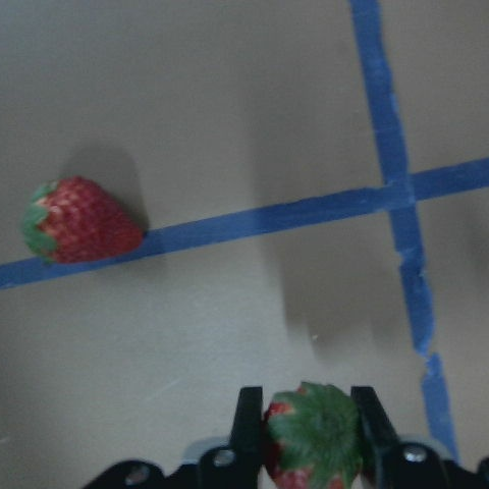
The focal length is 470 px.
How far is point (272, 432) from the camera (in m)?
0.134
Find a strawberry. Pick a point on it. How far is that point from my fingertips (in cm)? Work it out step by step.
Where the fingertips would meet: at (306, 416), depth ~ 16.0 cm
Strawberry: at (72, 223), depth ~ 15.3 cm
Ahead = object depth - fingertip depth = 15.3 - 16.0 = -0.7 cm
Right of the fingertips ~ -7.6 cm
Down from the fingertips ~ -6.5 cm
Straight-line distance = sqrt(ahead**2 + right**2 + down**2) = sqrt((-0.7)**2 + (-7.6)**2 + (-6.5)**2) = 10.0 cm
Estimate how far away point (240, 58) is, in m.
0.162
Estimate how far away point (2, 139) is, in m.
0.178
